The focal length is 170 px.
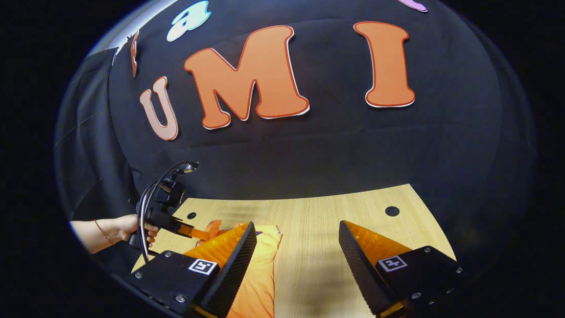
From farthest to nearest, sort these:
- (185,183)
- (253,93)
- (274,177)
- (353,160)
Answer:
(185,183) > (274,177) > (353,160) > (253,93)

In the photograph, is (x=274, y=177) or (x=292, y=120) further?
(x=274, y=177)

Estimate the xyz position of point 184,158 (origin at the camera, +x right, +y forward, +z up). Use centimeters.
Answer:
(-43.7, 63.5, 0.0)

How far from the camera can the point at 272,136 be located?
0.49 m

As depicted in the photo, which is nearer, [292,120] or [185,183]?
[292,120]

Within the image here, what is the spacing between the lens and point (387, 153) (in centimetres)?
44.6

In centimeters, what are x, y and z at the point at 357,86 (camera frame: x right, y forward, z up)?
(19.0, 34.8, 21.3)

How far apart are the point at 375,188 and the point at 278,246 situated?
42.7 centimetres

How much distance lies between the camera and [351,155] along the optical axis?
0.48 meters

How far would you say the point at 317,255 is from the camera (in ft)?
1.24

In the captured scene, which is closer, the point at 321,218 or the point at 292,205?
the point at 321,218

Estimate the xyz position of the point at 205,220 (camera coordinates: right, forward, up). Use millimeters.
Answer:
(-340, 614, -302)

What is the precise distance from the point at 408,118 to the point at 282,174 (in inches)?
18.54

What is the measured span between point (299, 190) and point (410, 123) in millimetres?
478

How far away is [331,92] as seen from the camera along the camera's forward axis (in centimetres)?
37.6

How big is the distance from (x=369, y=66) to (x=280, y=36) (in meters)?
0.24

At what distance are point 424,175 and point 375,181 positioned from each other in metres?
0.23

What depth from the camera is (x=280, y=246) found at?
44.1cm

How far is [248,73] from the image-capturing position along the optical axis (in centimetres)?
38.3

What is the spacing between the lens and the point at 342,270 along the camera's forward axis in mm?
308

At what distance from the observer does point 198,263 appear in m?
0.07

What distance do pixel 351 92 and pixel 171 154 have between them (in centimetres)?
76.5

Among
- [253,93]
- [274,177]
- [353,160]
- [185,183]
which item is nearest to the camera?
[253,93]
